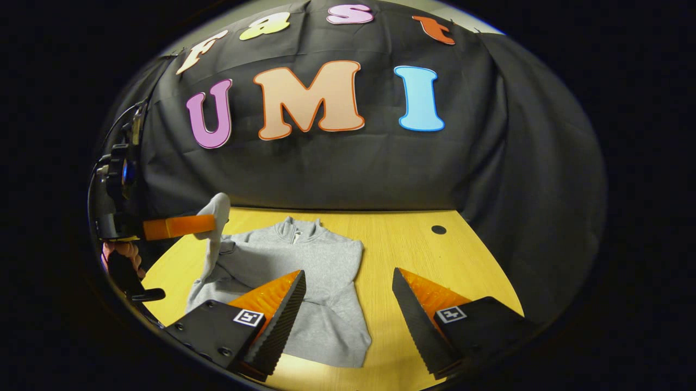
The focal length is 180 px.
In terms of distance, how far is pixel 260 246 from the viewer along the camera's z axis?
44.2 centimetres

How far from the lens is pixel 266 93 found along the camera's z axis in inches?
17.26

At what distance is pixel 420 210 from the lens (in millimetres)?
655

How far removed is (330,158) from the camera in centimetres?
56.5

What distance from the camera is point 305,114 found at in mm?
492

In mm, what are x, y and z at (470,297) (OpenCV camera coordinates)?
(281, 254, 266)

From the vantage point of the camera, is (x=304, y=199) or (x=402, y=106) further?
(x=304, y=199)

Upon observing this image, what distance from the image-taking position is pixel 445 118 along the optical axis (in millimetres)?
504

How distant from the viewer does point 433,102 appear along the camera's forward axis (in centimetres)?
48.1

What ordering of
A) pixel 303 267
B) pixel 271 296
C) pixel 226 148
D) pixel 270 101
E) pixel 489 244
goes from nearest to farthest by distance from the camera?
pixel 271 296 < pixel 303 267 < pixel 270 101 < pixel 226 148 < pixel 489 244

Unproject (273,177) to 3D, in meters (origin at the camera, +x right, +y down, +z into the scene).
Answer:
(-0.278, -0.093, 0.599)

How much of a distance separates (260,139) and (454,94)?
0.758 meters

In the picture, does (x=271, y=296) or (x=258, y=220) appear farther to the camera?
(x=258, y=220)

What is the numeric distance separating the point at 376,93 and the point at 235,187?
674mm

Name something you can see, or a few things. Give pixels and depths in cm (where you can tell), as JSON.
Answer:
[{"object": "sleeve", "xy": [215, 239]}, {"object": "yellow wooden table", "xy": [413, 244], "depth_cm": 47.9}, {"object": "grey sweatshirt", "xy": [323, 265], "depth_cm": 39.2}]

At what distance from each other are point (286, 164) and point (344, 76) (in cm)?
40.0

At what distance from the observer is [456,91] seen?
45.6 cm

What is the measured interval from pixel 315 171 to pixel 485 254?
645 millimetres
